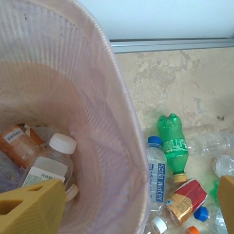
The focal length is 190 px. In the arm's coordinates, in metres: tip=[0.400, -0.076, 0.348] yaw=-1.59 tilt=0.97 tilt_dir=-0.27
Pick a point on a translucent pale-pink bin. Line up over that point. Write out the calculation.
Translucent pale-pink bin: at (126, 114)
Going straight down, the gripper lands at: (81, 205)
Error right in the picture ≈ 0.001 m
Error up in the picture ≈ 0.054 m
Picture right, in the arm's axes = (cos(yaw), sin(yaw)) = (cos(-1.59), sin(-1.59)) = (-0.019, -1.000)
Picture up, in the arm's axes = (-sin(yaw), cos(yaw)) = (1.000, -0.019)
Move = error right * picture right + error up * picture up = 0.001 * (-0.019, -1.000) + 0.054 * (1.000, -0.019) = (0.054, -0.002) m
New position = tip + move = (0.400, -0.076) + (0.054, -0.002) = (0.454, -0.078) m
Length of the move = sqrt(0.054^2 + (-0.002)^2) = 0.054 m
Lined up before moving (within 0.02 m)? 0.054 >= 0.02, so no
